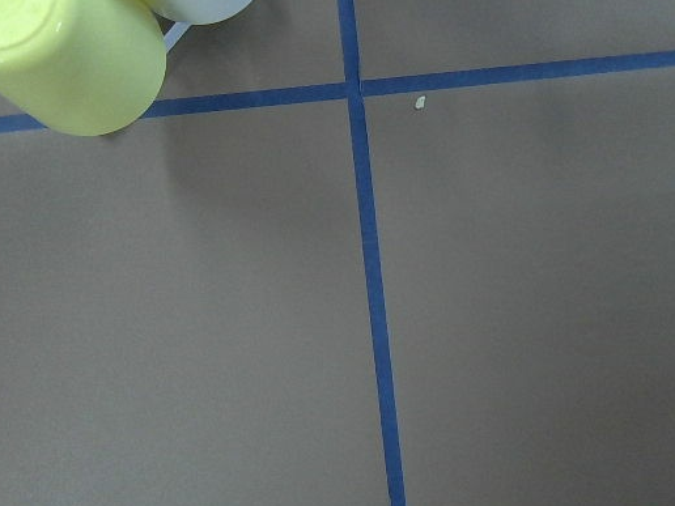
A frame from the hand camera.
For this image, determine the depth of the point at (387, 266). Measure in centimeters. 36.8
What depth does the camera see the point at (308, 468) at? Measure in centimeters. 37.1
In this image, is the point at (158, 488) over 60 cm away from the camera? no
